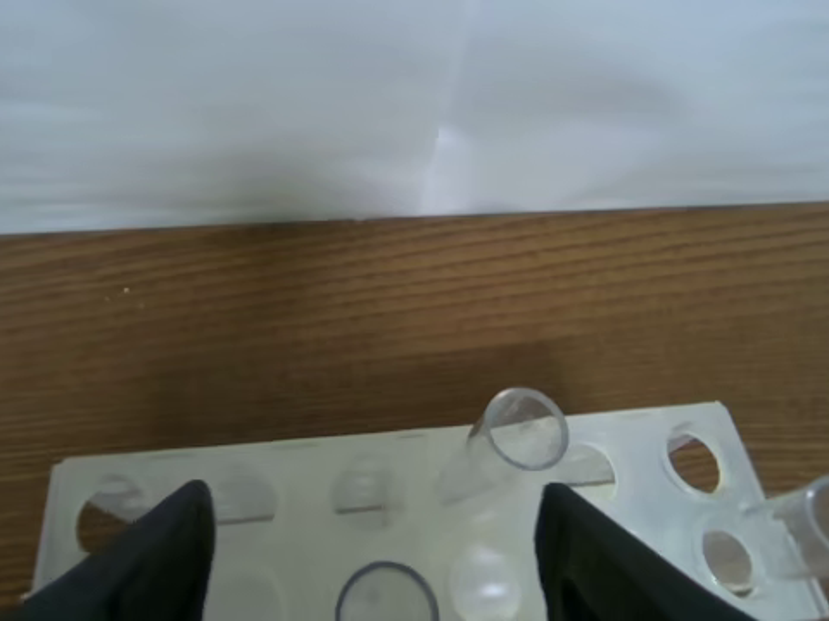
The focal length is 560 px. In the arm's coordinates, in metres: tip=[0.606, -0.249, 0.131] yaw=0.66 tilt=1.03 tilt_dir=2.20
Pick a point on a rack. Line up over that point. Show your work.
Rack: at (297, 497)
Going straight down, the gripper lands at: (362, 560)
Gap right in the picture ≈ -0.017 m
Gap up in the picture ≈ 0.013 m
Picture right, in the arm's axes = (cos(yaw), sin(yaw)) = (cos(0.66), sin(0.66)) = (0.790, 0.613)
Picture up, in the arm's axes = (-sin(yaw), cos(yaw)) = (-0.613, 0.790)
Move = gap right * picture right + gap up * picture up = -0.017 * (0.790, 0.613) + 0.013 * (-0.613, 0.790) = (-0.021, 0.000) m
Goal = tip + move = (0.606, -0.249) + (-0.021, 0.000) = (0.585, -0.249) m
Length of the move = sqrt((-0.021)^2 + 0.000^2) = 0.021 m
Lined up before the move (within 0.02 m)? 0.021 >= 0.02, so no
